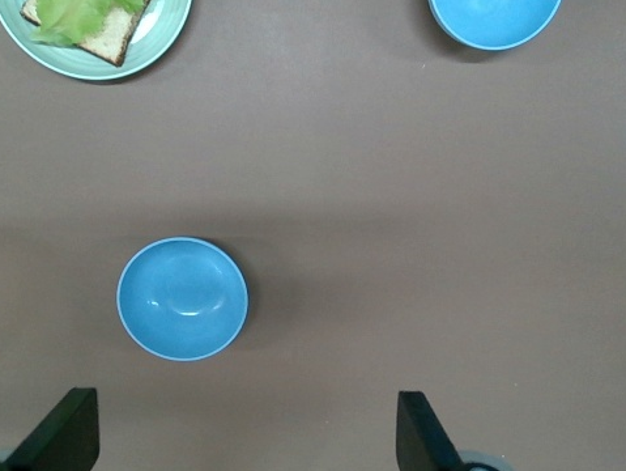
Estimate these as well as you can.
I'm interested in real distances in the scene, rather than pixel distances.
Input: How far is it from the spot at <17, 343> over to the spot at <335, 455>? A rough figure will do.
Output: About 40 cm.
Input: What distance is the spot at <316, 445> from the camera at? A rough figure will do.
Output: Looks like 63 cm.
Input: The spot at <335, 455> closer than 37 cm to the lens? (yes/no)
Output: No
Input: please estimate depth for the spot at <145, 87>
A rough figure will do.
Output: Roughly 51 cm.
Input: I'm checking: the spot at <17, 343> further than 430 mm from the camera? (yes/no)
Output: Yes
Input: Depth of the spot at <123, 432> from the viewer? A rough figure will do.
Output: That's 61 cm.
